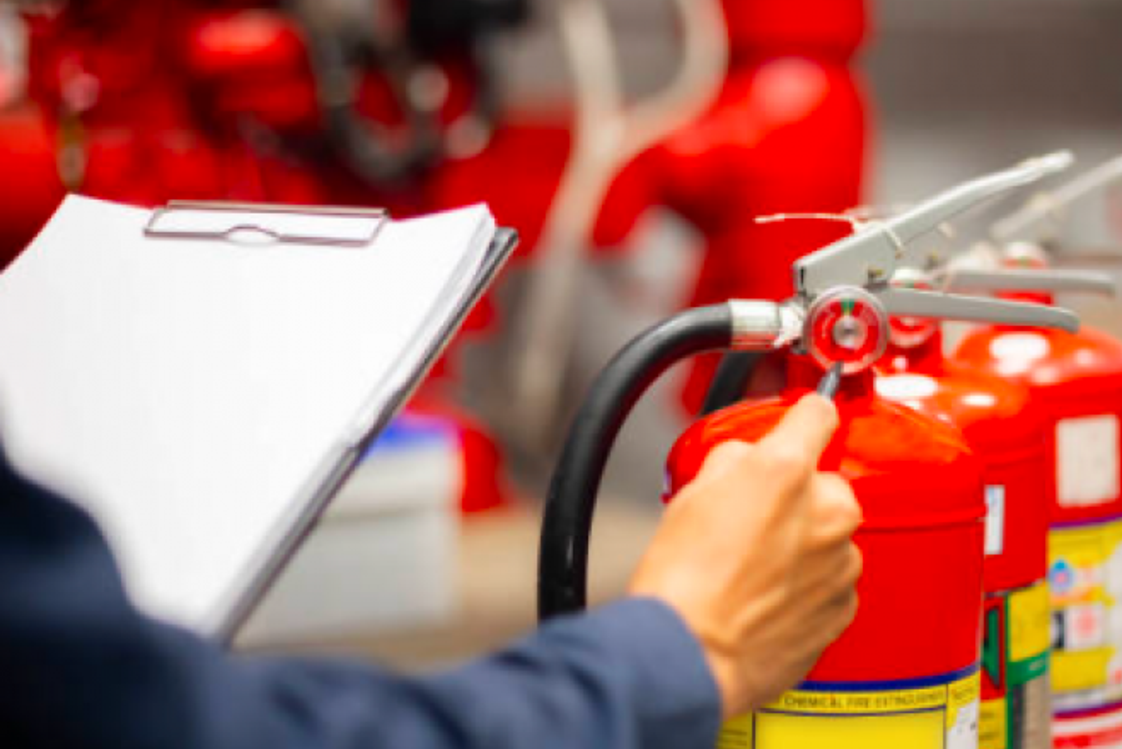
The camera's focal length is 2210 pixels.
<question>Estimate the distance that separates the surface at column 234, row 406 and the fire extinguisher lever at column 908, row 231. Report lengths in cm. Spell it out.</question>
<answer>Thirty-four centimetres</answer>
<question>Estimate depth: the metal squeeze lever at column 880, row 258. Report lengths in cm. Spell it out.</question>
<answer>One hundred eight centimetres</answer>
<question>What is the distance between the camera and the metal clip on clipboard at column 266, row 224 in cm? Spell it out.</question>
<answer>One hundred eleven centimetres</answer>
